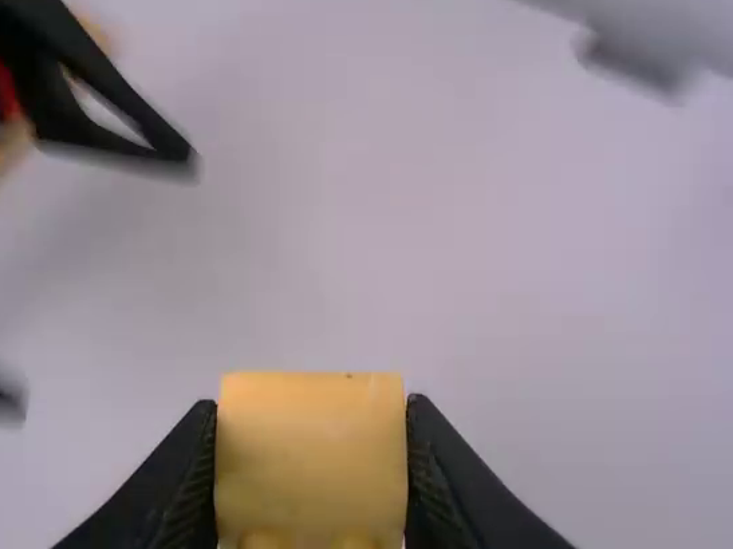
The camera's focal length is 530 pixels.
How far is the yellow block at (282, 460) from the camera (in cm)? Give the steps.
Real size: about 3.1 cm
Edge pixels: (216, 460), (406, 460)
Size in pixels = 406 - 216 = 190 px
Distance from the camera = focal length * real size / size in pixels = 530 * 3.1 / 190 = 8.6 cm
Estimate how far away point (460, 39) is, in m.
0.384
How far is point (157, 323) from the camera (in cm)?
34.8
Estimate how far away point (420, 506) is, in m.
0.078
